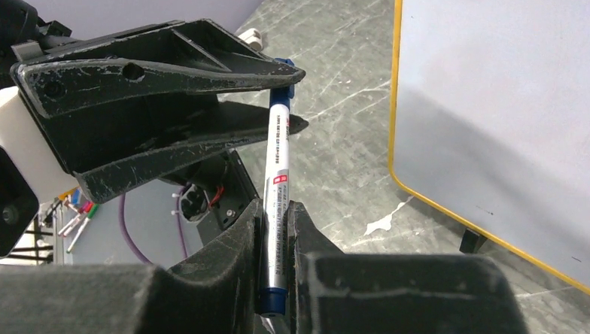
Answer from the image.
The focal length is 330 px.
Depth-wise, the point at 126,8 or the point at 488,180: which comes first?
The point at 488,180

What depth does the camera see the point at 92,189 at?
Around 16.7 centimeters

From the camera, how far is the point at 469,27?
Around 21.7 centimeters

